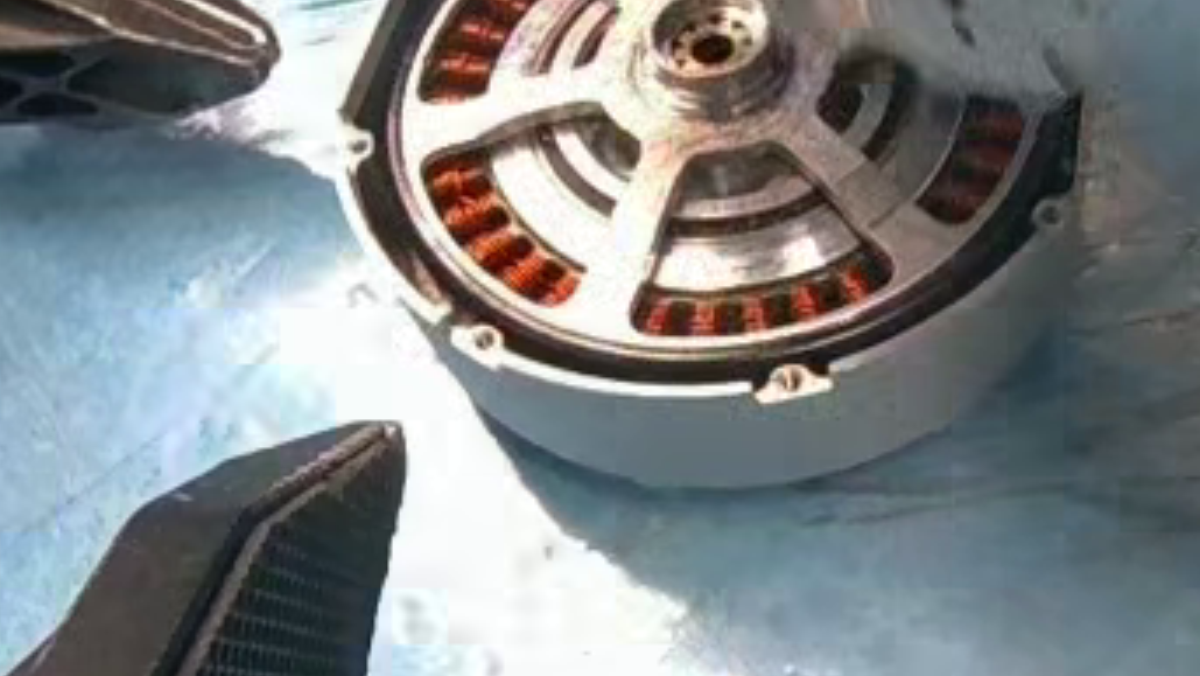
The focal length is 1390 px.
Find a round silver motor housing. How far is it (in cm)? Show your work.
Location: (708, 253)
Edge pixels: (383, 20), (987, 387)
Size in pixels = sqrt((987 - 383)^2 + (387 - 20)^2) = 707 px
Physical size ≈ 8.9 cm
Depth = focal length * physical size / size in pixels = 1390 * 8.9 / 707 = 17.5 cm
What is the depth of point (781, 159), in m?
0.164
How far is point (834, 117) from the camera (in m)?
0.167
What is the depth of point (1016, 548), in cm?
16.3
